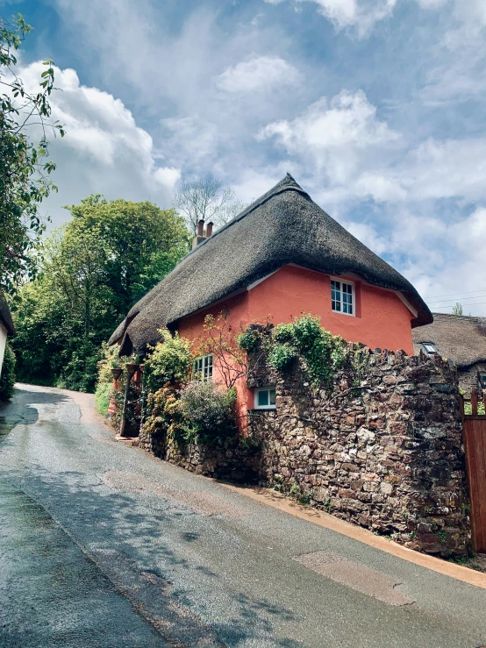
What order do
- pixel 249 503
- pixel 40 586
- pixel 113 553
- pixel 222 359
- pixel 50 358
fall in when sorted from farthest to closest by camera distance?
pixel 50 358 → pixel 222 359 → pixel 249 503 → pixel 113 553 → pixel 40 586

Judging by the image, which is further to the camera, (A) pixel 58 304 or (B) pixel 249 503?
(A) pixel 58 304

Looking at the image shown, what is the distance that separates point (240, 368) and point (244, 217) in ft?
22.9

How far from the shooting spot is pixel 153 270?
31125 millimetres

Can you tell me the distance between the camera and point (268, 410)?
9141mm

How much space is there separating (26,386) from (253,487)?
24150mm

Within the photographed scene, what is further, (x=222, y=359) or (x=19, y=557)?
(x=222, y=359)

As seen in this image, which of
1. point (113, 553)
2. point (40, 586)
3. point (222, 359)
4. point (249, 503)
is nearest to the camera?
point (40, 586)

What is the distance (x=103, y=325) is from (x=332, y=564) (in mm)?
29414

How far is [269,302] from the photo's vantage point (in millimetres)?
10656

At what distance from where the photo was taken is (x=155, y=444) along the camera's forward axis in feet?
38.5

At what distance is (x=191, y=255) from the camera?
1909 cm

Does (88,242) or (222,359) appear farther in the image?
(88,242)

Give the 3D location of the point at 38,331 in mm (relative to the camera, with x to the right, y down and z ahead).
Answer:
(-14794, 570, 30656)

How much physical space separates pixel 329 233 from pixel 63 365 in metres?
24.3

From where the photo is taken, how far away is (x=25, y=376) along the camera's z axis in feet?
101

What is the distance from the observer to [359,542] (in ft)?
20.0

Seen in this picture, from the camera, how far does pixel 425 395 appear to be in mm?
6316

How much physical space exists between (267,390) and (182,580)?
546 centimetres

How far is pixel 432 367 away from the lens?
20.9 feet

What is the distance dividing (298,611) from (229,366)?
6496 millimetres

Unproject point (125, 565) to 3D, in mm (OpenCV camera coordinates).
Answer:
(-1245, 2546, 4480)

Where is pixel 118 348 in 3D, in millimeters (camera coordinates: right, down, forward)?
(-5671, 1122, 19391)
